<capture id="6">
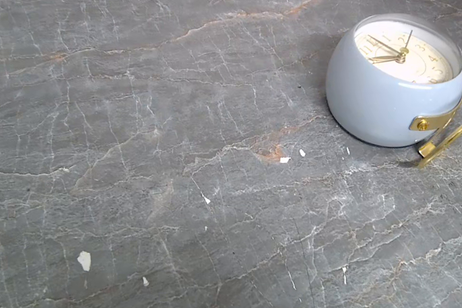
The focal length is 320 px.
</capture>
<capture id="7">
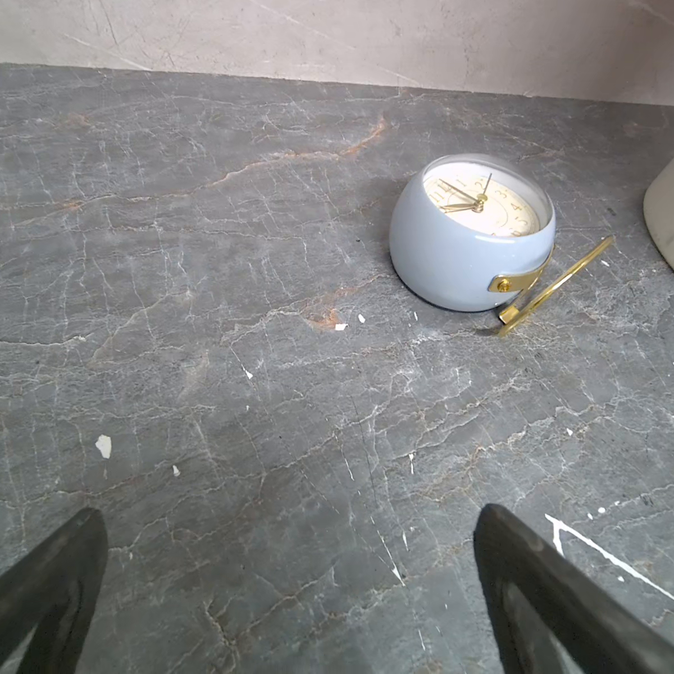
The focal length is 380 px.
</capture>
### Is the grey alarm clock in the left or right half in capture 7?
right

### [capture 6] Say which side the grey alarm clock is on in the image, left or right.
right

